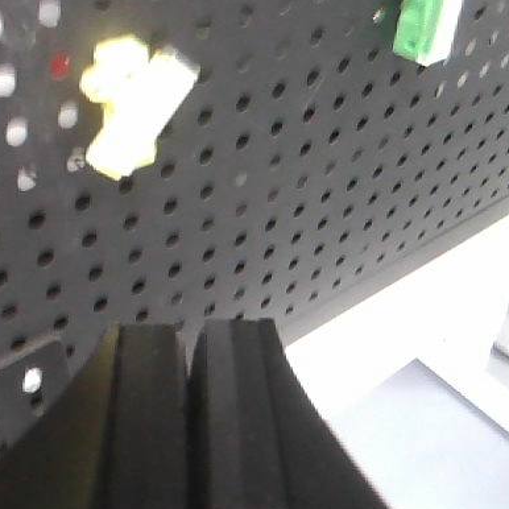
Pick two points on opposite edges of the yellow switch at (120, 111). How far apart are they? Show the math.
Real size: about 3.9 cm
Opposite edges: (91, 167), (152, 53)
Apparent size = sqrt((152 - 91)^2 + (167 - 53)^2) = 129 px
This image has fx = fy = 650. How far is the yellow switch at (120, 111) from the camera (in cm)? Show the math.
Distance from the camera = focal length * real size / apparent size = 650 * 3.9 / 129 = 19.7 cm
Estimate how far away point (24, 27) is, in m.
0.171
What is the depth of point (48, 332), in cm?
22.9
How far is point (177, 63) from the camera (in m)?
0.188
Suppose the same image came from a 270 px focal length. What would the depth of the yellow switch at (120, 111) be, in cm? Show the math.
Distance from the camera = focal length * real size / apparent size = 270 * 3.9 / 129 = 8.2 cm
